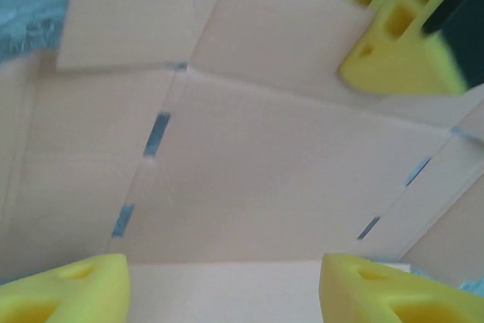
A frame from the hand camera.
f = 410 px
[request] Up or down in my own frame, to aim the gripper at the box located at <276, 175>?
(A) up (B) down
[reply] B
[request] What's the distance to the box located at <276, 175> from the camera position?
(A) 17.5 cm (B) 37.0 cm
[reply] A
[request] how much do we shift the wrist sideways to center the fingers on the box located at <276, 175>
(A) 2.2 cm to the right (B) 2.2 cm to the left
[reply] A
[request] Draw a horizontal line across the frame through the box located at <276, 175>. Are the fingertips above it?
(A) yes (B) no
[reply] B
